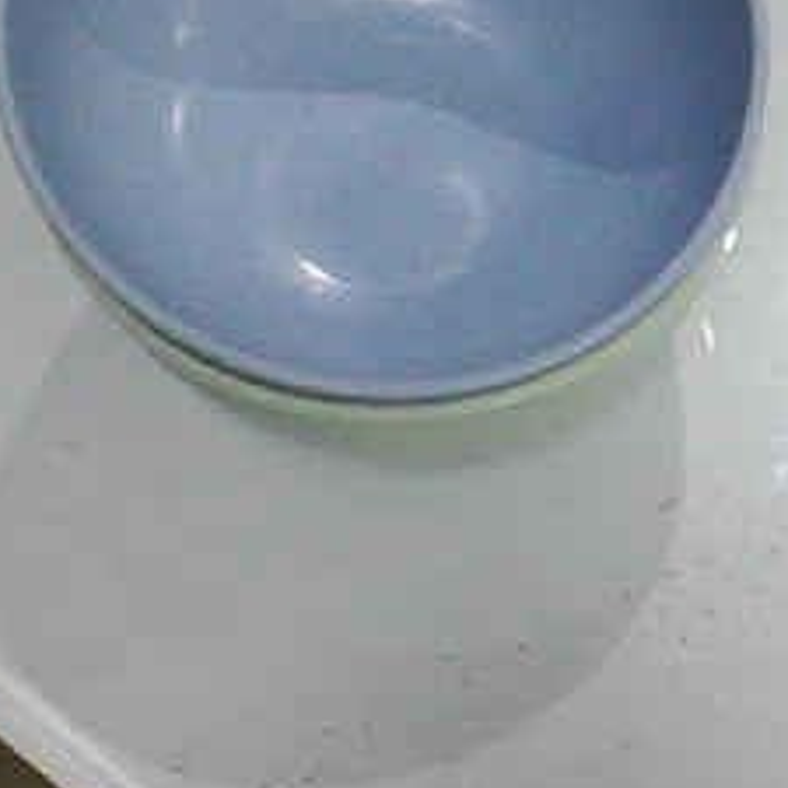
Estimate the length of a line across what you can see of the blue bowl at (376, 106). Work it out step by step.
True span ≈ 12.9 cm
Opposite edges: (1, 113), (754, 113)
Span in the image = 754 - 1 = 753 px
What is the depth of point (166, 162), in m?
0.339
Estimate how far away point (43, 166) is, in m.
0.290
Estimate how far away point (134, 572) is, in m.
0.344
